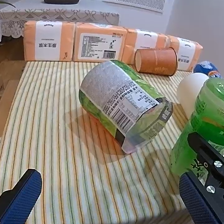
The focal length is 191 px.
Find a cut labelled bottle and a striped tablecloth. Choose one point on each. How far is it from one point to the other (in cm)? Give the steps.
Cut labelled bottle: at (125, 104), depth ≈ 19.9 cm
Striped tablecloth: at (60, 154), depth ≈ 21.8 cm
Gap in the image plane ≈ 9.4 cm
Depth gap = 21.8 - 19.9 = 1.9 cm
Straight-line distance = sqrt(gap in the image plane^2 + depth gap^2) = sqrt(9.4^2 + 1.9^2) = 9.6 cm
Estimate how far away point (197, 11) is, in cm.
129.3
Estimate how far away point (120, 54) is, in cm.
42.9
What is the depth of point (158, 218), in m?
0.18
